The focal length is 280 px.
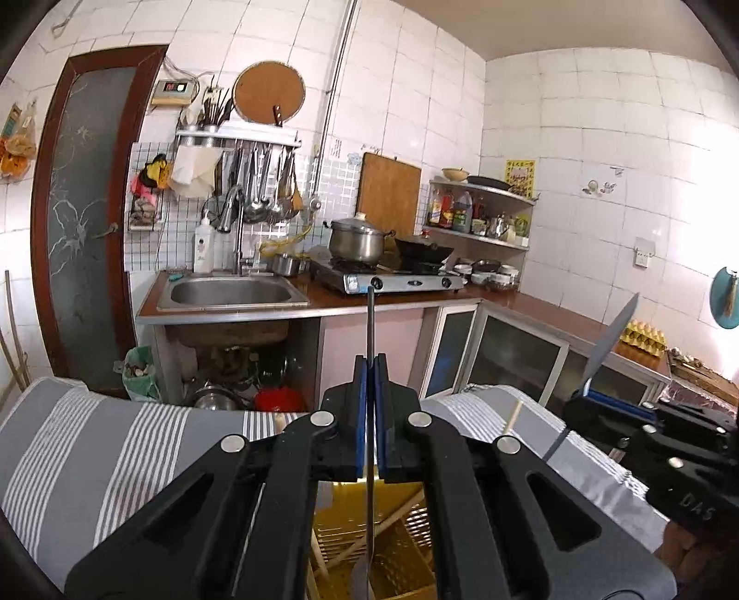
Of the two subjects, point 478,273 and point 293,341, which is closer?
point 293,341

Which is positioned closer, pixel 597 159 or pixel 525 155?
pixel 597 159

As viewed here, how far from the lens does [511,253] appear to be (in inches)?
72.37

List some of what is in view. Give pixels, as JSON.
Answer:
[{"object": "metal spoon", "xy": [369, 333]}]

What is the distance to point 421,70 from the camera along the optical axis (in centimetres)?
146.4

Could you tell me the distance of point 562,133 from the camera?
137.8 centimetres

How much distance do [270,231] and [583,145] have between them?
1978 mm

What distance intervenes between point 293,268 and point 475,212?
1232 millimetres

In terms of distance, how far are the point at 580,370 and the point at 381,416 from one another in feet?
4.449

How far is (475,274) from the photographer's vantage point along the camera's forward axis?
72.74 inches

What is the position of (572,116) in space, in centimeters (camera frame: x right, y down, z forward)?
(138.3, -121.8, 127.4)

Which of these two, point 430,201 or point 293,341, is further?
point 430,201

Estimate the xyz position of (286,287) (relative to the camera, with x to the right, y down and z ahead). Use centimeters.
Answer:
(-32.9, -2.8, 109.0)

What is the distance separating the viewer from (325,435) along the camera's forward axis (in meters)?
0.068

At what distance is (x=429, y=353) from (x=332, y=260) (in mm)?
635

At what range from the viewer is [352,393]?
84 mm

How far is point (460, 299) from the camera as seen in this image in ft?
4.406

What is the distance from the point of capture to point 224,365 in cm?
124.4
